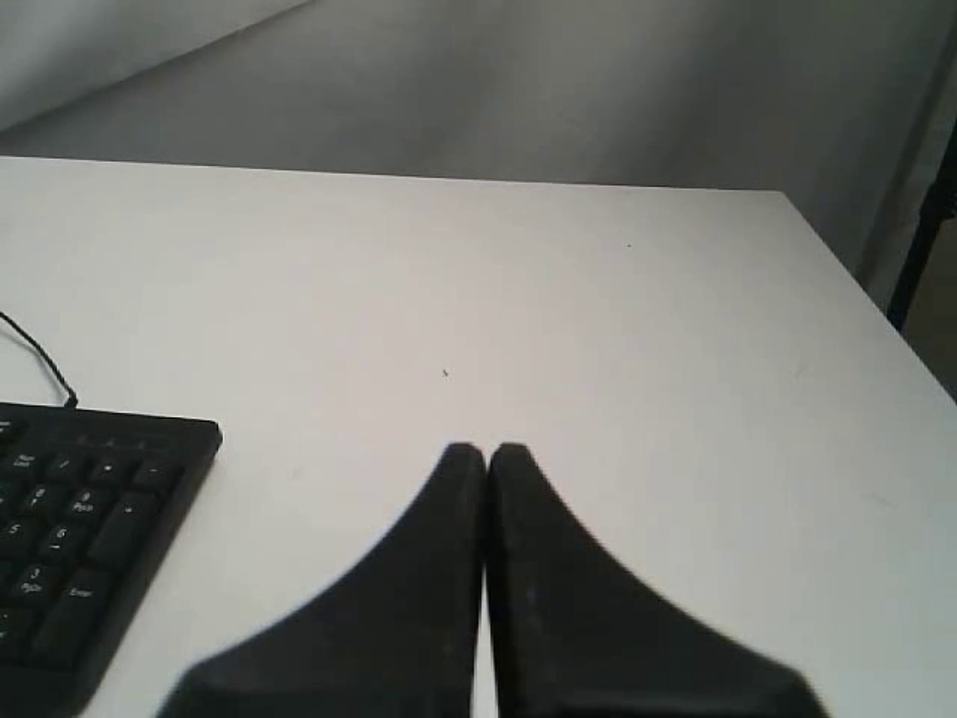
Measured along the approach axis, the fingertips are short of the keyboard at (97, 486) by 17.8 centimeters.
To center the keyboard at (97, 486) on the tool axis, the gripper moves 16.3 centimeters to the left and 10.1 centimeters down.
